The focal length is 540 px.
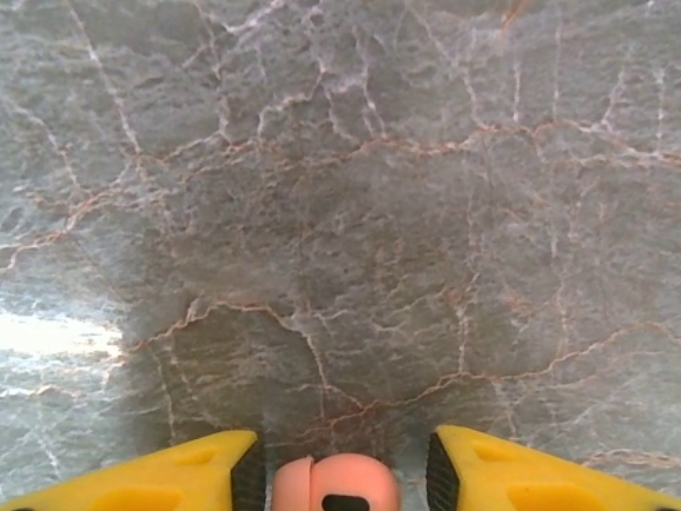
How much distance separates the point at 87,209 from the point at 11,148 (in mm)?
13

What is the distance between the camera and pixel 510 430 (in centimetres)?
9.5

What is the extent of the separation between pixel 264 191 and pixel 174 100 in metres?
0.017

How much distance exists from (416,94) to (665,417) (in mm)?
74

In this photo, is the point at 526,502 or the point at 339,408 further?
the point at 339,408

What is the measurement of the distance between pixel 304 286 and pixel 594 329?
0.049 meters

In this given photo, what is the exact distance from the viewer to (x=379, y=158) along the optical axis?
0.257 feet

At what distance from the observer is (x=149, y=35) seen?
7.1 cm

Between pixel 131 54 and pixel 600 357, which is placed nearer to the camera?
pixel 131 54

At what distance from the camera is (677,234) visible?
0.281ft

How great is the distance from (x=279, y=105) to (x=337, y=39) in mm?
12

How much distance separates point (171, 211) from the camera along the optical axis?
7.9cm

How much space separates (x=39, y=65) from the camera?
0.071 m

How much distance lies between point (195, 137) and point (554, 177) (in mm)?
53

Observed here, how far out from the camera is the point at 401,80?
0.246ft

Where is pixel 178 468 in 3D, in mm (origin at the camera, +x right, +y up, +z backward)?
(-22, -29, -74)

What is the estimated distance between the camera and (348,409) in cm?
9.1

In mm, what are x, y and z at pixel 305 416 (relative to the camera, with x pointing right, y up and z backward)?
(-6, -27, -91)

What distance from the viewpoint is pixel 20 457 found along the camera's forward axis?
0.089 metres

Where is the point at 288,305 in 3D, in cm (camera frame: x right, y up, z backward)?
(-0.8, -0.8, -8.5)

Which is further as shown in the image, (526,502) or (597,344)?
(597,344)
